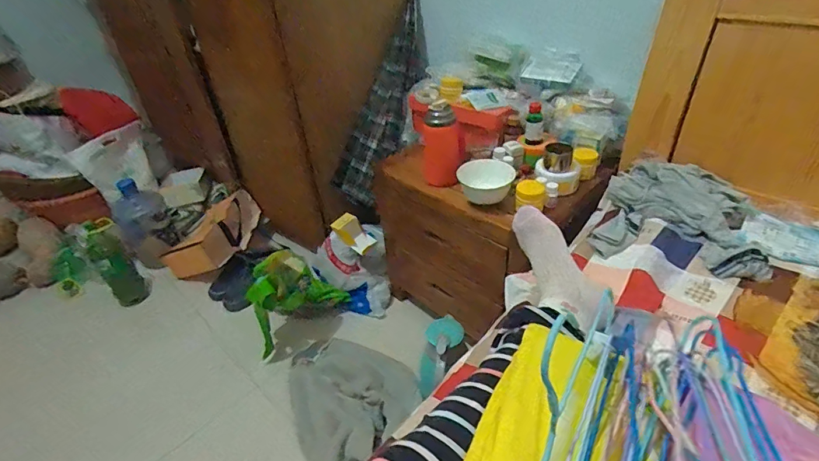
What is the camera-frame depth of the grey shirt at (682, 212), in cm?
81.7
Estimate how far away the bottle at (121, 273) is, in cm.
160.4
